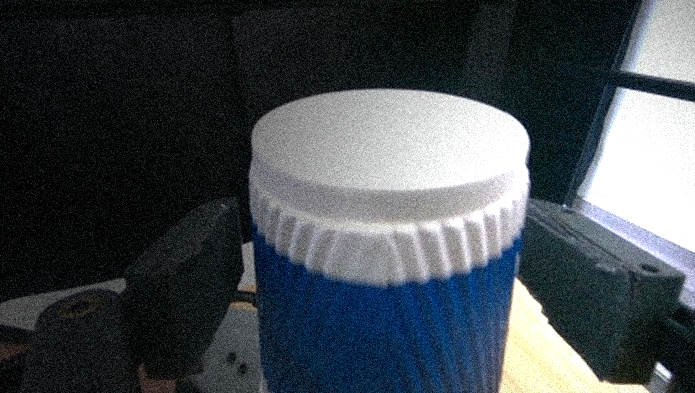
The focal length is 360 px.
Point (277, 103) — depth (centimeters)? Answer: 120.3
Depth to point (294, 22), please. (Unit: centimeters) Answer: 109.1
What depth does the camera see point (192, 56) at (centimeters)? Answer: 103.5
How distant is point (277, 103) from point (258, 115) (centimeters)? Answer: 7.7
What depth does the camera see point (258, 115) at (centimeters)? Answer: 120.1
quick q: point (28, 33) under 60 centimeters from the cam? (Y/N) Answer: N
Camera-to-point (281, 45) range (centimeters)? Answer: 111.4
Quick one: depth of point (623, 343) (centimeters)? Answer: 6.7
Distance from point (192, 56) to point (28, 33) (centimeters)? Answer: 36.4
